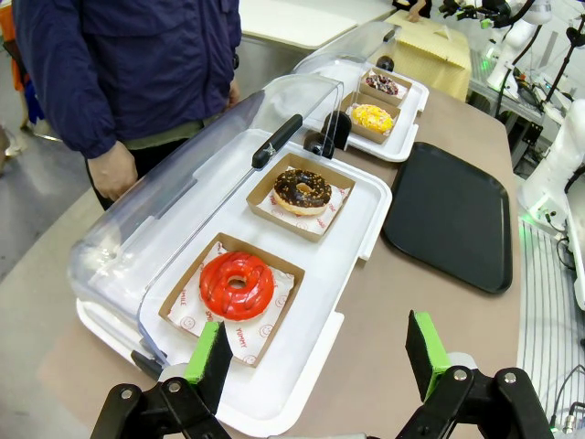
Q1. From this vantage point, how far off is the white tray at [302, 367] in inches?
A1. 14.3 inches

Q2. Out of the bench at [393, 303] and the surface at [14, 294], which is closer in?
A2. the bench at [393, 303]

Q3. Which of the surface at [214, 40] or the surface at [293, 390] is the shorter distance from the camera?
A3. the surface at [293, 390]

